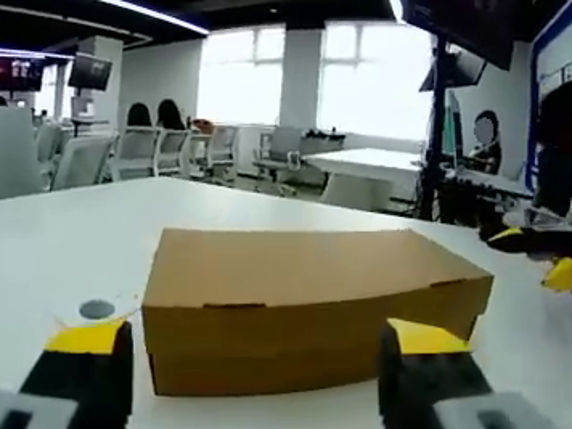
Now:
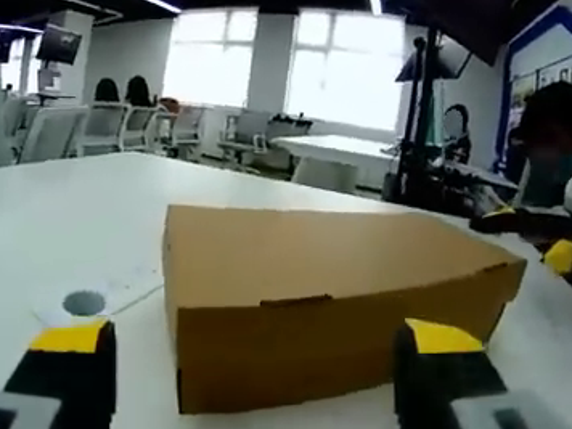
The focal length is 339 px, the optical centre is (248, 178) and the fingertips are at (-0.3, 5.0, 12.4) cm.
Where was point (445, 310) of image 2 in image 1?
[420, 314]
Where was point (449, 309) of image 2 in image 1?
[421, 314]
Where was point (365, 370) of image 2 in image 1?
[349, 365]
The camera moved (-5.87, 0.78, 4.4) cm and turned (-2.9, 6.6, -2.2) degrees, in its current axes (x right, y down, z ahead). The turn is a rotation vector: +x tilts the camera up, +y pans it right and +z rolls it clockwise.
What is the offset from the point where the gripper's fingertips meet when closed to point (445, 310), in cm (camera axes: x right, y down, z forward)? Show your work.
Same point in image 1: (420, 314)
Lens distortion: too large to triangulate
Depth by eye ≈ 19.8 cm
Right of the camera ≈ 14.0 cm
Down from the camera ≈ 9.4 cm
Offset = (right, down, depth) - fingertips = (14.0, 9.4, 19.8) - (-0.3, 5.0, 12.4) = (14.3, 4.4, 7.4) cm
Between the fingers? no
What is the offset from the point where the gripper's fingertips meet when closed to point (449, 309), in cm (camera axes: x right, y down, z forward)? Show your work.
Same point in image 1: (421, 314)
Lens distortion: too large to triangulate
Depth by eye ≈ 19.9 cm
Right of the camera ≈ 14.4 cm
Down from the camera ≈ 9.4 cm
Offset = (right, down, depth) - fingertips = (14.4, 9.4, 19.9) - (-0.3, 5.0, 12.4) = (14.7, 4.4, 7.5) cm
Between the fingers? no
